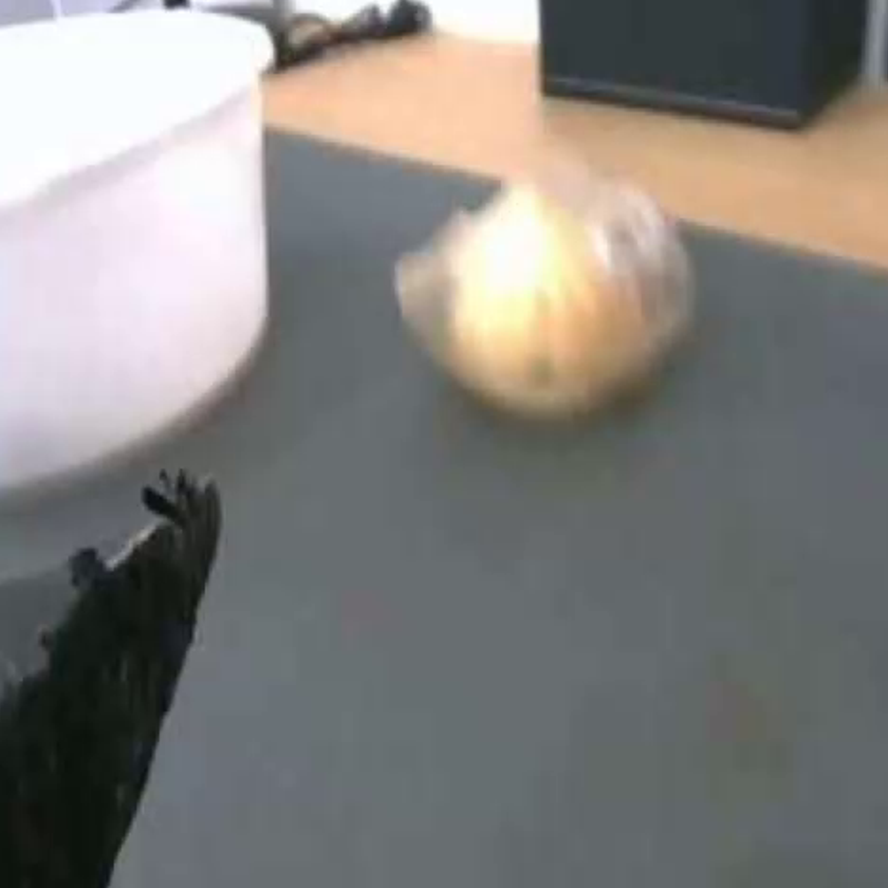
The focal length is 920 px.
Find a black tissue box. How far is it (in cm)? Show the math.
Pixel: (678, 8)
Edges: (540, 10), (868, 4)
Size in the image = √((868 − 540)² + (10 − 4)²) = 328 px
Physical size ≈ 22.5 cm
Depth = focal length × physical size ÷ size in the image = 920 × 22.5 ÷ 328 = 63.1 cm
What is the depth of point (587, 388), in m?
0.359
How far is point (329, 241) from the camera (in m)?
0.518
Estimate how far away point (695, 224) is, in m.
0.489
